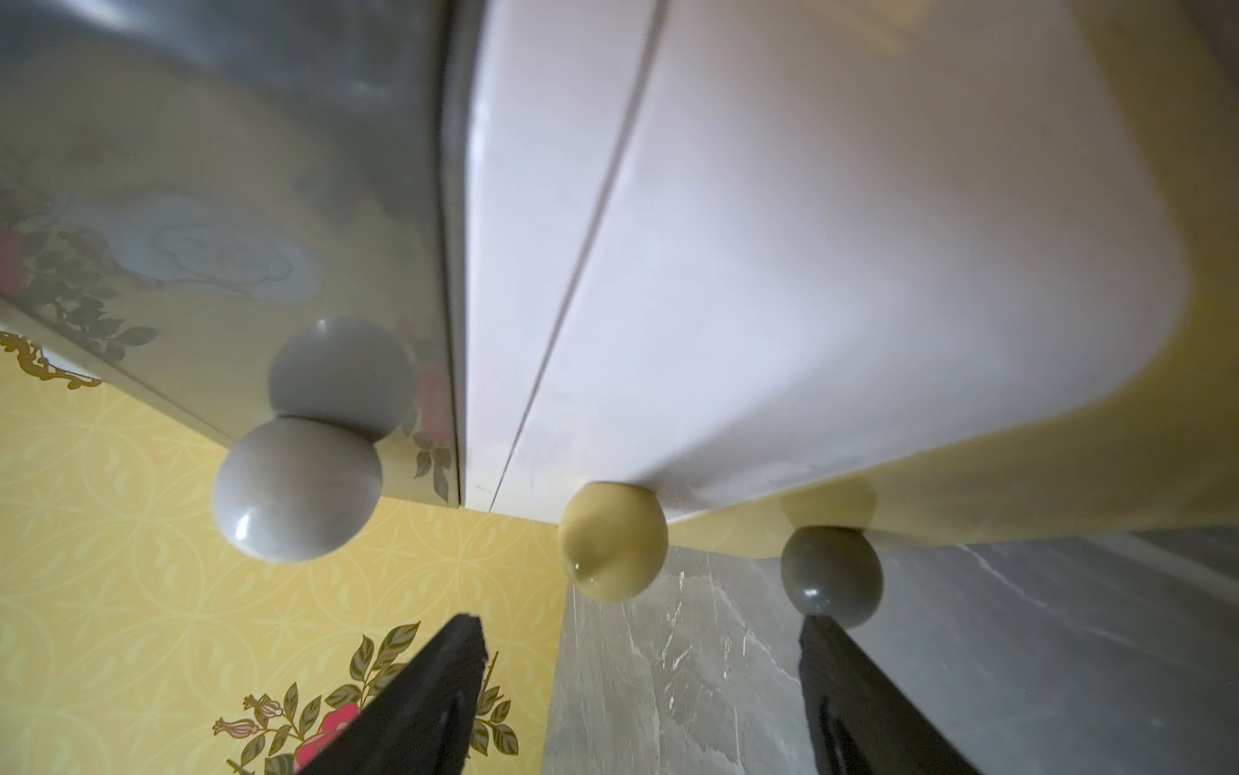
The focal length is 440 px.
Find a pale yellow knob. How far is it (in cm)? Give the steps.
Position in the image: (613, 528)
Edge pixels: (558, 542), (667, 542)
Size in the image = 667 − 558 = 109 px
Real size ≈ 2.9 cm
Distance from the camera = focal length × real size / size in the image = 440 × 2.9 / 109 = 11.7 cm
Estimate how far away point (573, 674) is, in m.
0.48
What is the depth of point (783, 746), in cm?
18.5
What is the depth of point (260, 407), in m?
0.11
